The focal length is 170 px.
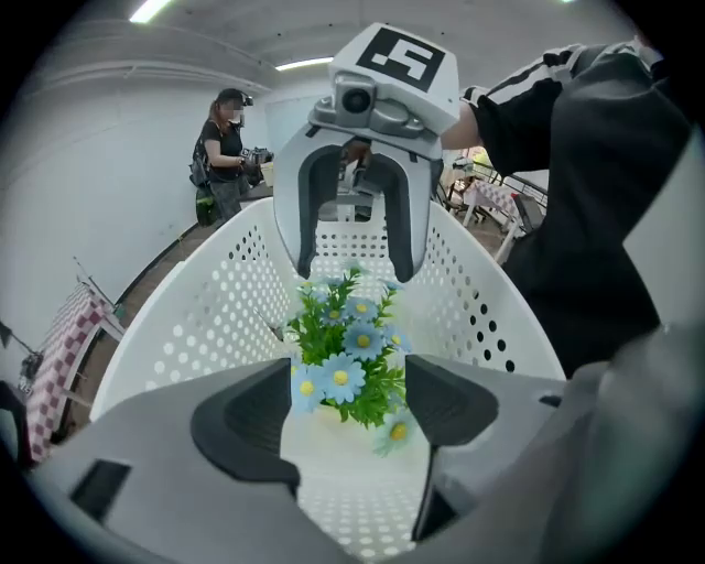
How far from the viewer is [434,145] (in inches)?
4.77
